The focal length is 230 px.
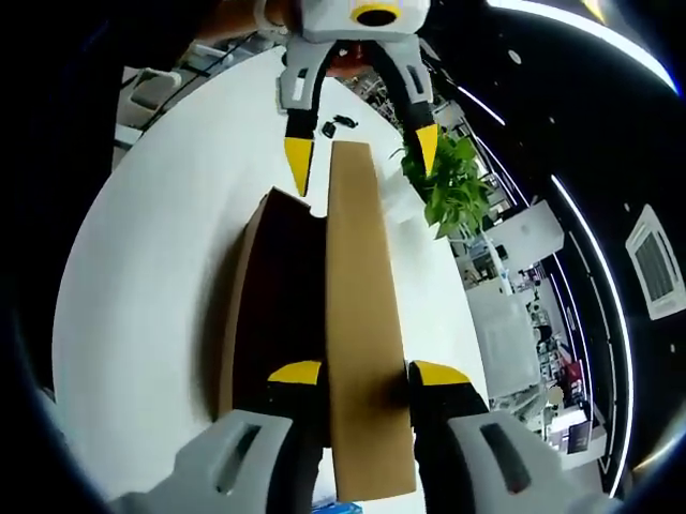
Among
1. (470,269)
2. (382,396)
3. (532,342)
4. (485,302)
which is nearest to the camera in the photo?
(382,396)

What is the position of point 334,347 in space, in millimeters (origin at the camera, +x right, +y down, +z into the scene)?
(-11, 42, 104)

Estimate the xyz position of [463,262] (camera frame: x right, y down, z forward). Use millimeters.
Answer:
(1733, 38, 3423)

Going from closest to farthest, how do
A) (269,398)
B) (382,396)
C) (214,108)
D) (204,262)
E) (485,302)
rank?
(269,398) < (382,396) < (204,262) < (214,108) < (485,302)

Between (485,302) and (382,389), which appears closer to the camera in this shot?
(382,389)

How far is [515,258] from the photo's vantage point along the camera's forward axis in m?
4.091

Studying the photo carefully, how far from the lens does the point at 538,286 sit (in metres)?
4.087

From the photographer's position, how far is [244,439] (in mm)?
45

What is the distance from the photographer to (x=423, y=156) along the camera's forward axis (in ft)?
0.583

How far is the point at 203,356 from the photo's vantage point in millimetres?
199

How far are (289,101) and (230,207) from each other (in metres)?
0.236

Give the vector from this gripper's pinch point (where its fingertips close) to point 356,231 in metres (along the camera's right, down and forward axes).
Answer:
(-0.012, -0.074, 0.018)

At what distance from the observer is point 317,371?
93 millimetres

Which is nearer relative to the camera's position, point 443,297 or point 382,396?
point 382,396

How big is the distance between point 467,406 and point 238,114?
0.613m

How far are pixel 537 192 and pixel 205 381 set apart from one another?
5826 millimetres

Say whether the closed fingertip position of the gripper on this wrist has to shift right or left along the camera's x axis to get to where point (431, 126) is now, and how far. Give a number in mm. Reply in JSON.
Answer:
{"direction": "right", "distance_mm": 51}

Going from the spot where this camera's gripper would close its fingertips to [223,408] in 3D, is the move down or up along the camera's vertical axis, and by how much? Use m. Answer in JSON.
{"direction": "down", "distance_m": 0.089}

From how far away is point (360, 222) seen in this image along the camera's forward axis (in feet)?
0.496

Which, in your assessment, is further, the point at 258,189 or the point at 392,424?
the point at 258,189

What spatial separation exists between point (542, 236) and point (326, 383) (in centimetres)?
546.2

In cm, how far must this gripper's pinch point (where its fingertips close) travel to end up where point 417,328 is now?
44.9

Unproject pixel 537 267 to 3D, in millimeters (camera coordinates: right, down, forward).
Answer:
(4275, 157, 4130)

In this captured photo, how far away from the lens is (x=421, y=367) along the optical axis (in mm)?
95

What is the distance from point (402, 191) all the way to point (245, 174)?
41.2cm

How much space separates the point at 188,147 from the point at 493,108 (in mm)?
5200

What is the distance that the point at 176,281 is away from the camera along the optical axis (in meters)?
0.209
